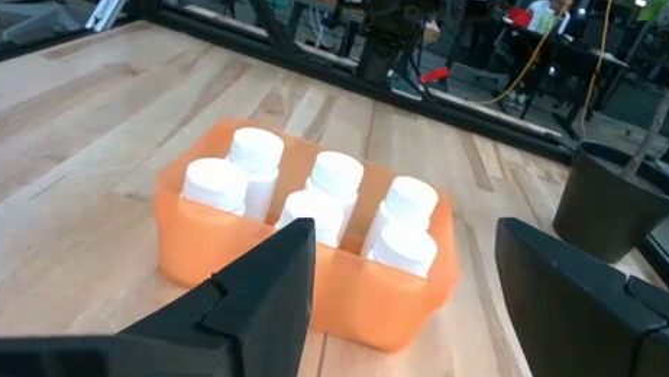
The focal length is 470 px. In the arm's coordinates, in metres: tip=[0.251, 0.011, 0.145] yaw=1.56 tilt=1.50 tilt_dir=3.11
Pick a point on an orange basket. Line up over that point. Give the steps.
Orange basket: pixel (377, 302)
Where the gripper would land: below the picture
Gap right in the picture ≈ 0.028 m
Gap up in the picture ≈ 0.121 m
Picture right, in the arm's axes = (cos(yaw), sin(yaw)) = (cos(1.56), sin(1.56)) = (0.011, 1.000)
Picture up, in the arm's axes = (-sin(yaw), cos(yaw)) = (-1.000, 0.011)
Move = gap right * picture right + gap up * picture up = 0.028 * (0.011, 1.000) + 0.121 * (-1.000, 0.011) = (-0.121, 0.029) m
New position = tip + move = (0.251, 0.011) + (-0.121, 0.029) = (0.130, 0.040) m
Length of the move = sqrt((-0.121)^2 + 0.029^2) = 0.124 m
Lined up before moving (within 0.02 m)? 0.124 >= 0.02, so no
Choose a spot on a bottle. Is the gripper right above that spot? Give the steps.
Bottle: pixel (216, 184)
Where the gripper would land: below the picture
Gap right in the picture ≈ -0.077 m
Gap up in the picture ≈ 0.140 m
Picture right, in the arm's axes = (cos(yaw), sin(yaw)) = (cos(1.56), sin(1.56)) = (0.011, 1.000)
Picture up, in the arm's axes = (-sin(yaw), cos(yaw)) = (-1.000, 0.011)
Move = gap right * picture right + gap up * picture up = -0.077 * (0.011, 1.000) + 0.140 * (-1.000, 0.011) = (-0.141, -0.075) m
New position = tip + move = (0.251, 0.011) + (-0.141, -0.075) = (0.110, -0.064) m
Length of the move = sqrt((-0.141)^2 + (-0.075)^2) = 0.160 m
Lined up (within 0.02 m)? 0.160 >= 0.02, so no
